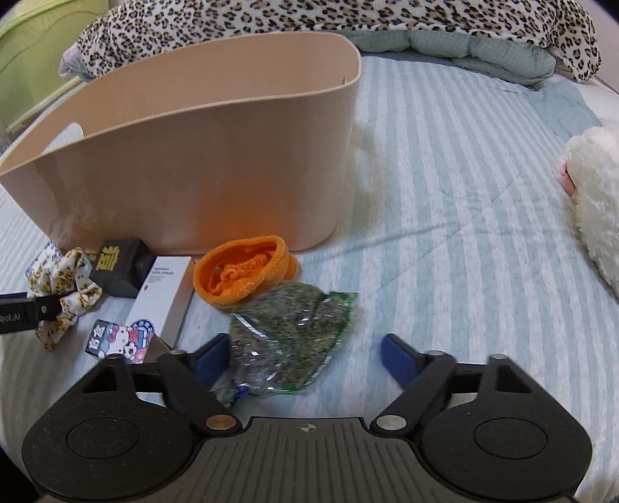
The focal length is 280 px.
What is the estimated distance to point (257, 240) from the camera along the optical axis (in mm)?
162

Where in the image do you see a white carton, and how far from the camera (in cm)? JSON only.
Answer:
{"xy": [166, 298], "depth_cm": 16.0}

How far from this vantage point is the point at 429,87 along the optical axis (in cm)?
36.7

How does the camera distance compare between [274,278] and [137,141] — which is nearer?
[137,141]

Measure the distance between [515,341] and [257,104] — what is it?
0.192m

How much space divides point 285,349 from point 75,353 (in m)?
0.162

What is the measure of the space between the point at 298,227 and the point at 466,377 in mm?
123

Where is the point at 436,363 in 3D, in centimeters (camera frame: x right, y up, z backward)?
(4.2, -3.0, -8.6)

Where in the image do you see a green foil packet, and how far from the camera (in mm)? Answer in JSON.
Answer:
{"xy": [294, 333], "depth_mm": 136}

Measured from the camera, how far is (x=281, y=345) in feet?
0.440

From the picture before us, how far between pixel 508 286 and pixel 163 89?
38.0 cm

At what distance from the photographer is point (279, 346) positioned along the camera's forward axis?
13.4 cm

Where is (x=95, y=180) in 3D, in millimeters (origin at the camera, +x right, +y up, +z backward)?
(-119, 52, -124)

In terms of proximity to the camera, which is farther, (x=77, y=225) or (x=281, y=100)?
(x=77, y=225)

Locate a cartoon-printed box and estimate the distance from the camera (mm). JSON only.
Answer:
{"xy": [120, 343], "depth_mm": 134}

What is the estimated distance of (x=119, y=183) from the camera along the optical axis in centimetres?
12.9

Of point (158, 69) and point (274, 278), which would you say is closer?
point (274, 278)

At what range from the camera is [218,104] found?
0.323ft

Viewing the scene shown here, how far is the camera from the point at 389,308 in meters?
0.165

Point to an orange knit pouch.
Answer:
[244, 271]

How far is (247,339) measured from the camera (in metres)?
0.137
